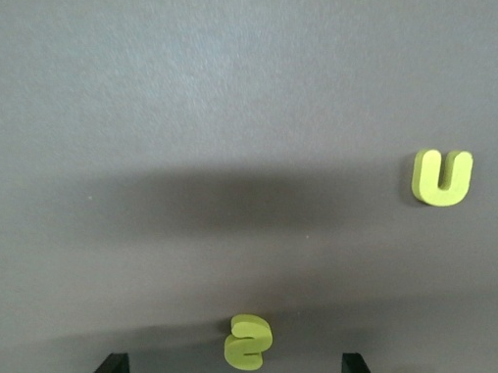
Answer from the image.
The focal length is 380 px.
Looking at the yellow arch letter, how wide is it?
roughly 2.5 centimetres
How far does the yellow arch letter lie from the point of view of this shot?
17.0 centimetres, roughly.
